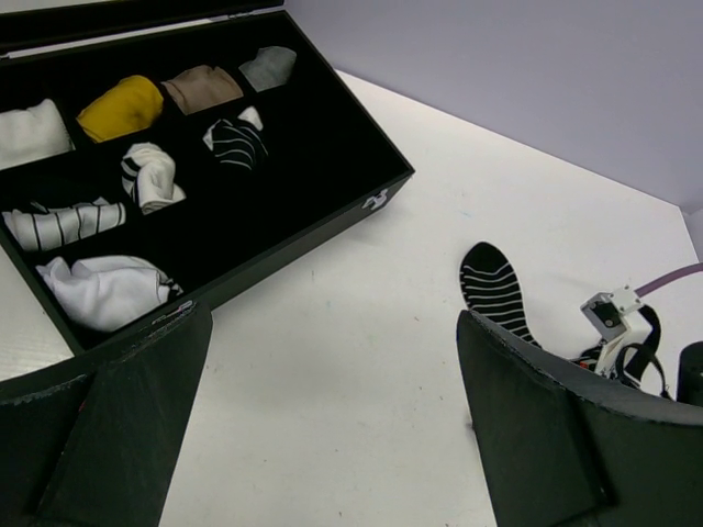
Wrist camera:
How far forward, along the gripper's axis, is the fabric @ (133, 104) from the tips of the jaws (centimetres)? 28.0 cm forward.
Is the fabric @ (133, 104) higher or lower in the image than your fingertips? In the image, the fabric @ (133, 104) appears higher than the fingertips.
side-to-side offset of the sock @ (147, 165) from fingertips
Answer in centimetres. It's 17.5 cm left.
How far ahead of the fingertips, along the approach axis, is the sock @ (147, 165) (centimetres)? 22.4 cm in the pointing direction.
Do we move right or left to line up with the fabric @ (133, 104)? Going by the photo, left.
